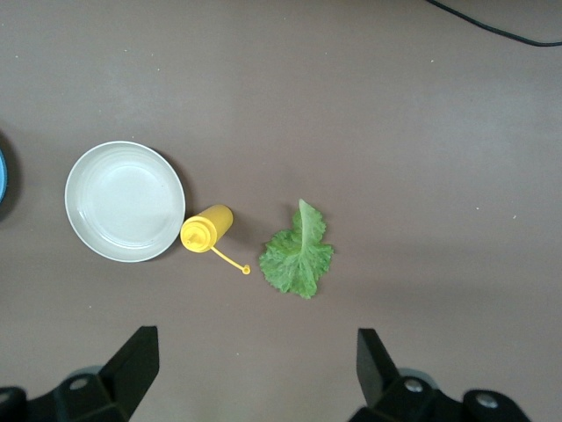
- Estimate the distance from the camera to the spot at pixel (373, 294). (in metres) Tell me briefly.
- It's roughly 0.588 metres from the lens.
- Looking at this photo, what's the depth of the beige-white plate @ (125, 200) in metres? Tell me briefly.
- Depth: 0.569 metres.
- As seen in the photo, which lies farther from the camera: the green lettuce leaf @ (299, 255) or the yellow squeeze bottle @ (206, 229)? Tell me briefly.
- It would be the green lettuce leaf.
- In this picture, how far from the camera is the spot at pixel (358, 61) in metres? Tell me briefly.
- It's roughly 0.529 metres from the lens.
